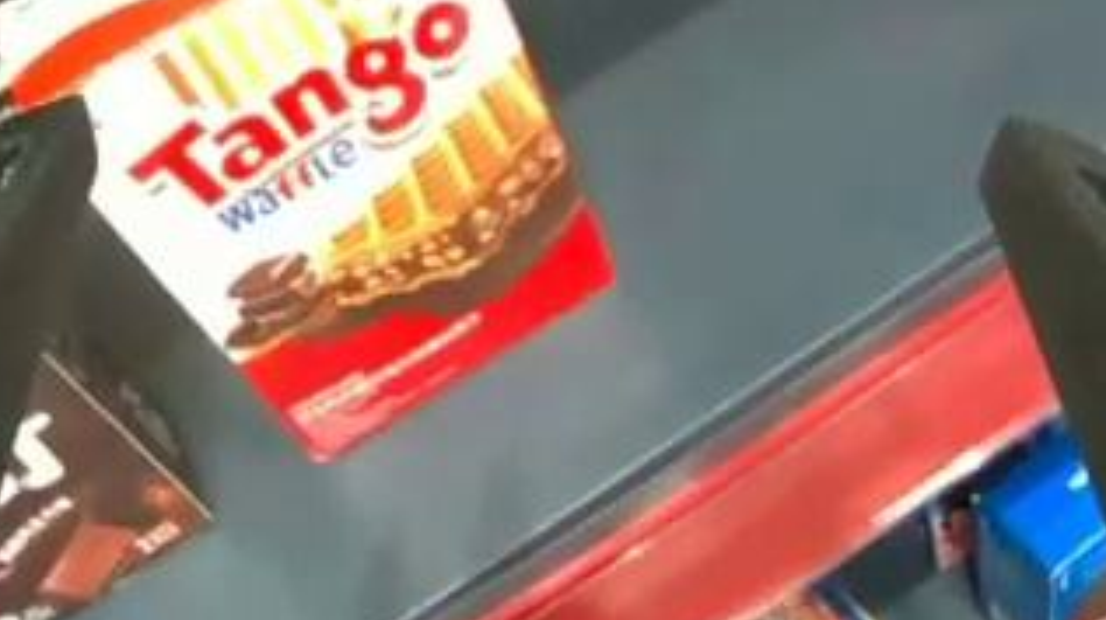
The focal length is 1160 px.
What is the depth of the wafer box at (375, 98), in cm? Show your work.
True size ≈ 9.6 cm
Endpoints: (133, 251), (510, 15)
Size in the image = √((510 - 133)² + (251 - 15)²) = 445 px
Distance from the camera = focal length × true size / size in the image = 1160 × 9.6 / 445 = 25.0 cm
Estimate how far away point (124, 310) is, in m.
0.382
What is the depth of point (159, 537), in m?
0.310
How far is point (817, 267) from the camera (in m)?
0.305
